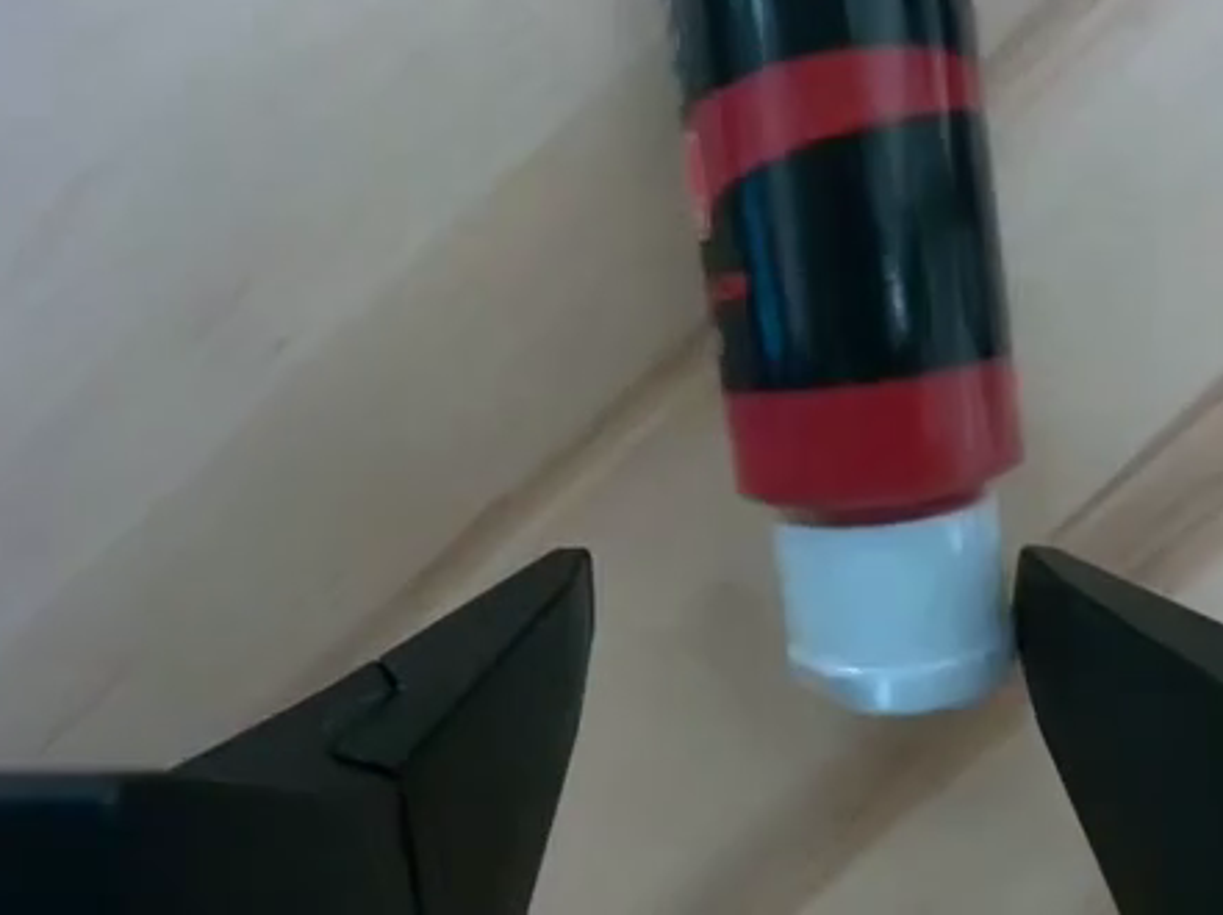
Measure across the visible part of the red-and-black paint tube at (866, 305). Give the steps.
True span ≈ 3.2 cm
Edge pixels: (715, 326), (1001, 287)
Apparent span = √((1001 − 715)² + (326 − 287)²) = 289 px
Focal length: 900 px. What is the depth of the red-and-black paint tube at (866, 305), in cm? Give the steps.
Depth = focal length × true span / apparent span = 900 × 3.2 / 289 = 10.0 cm
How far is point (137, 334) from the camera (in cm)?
11.4
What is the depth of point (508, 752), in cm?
7.7
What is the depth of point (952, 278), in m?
0.095
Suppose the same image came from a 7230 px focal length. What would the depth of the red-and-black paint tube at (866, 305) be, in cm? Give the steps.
Depth = focal length × true span / apparent span = 7230 × 3.2 / 289 = 80.1 cm
